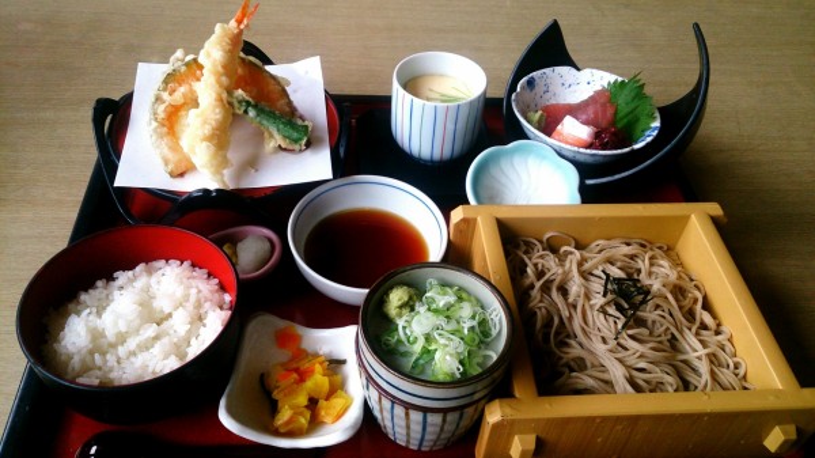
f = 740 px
**Let me know the length of the tuna sashimi slice at <582, 112>.**
5.3 centimeters.

**Would a 13 centimeters slot accommodate the white ceramic cup widthwise?**
Yes.

**Tell me the width of the white scalloped dish at <266, 354> in the real world.**
7.7 centimeters.

**Who's farther from the camera here, the white scalloped dish at <266, 354> or the tuna sashimi slice at <582, 112>?**
The tuna sashimi slice.

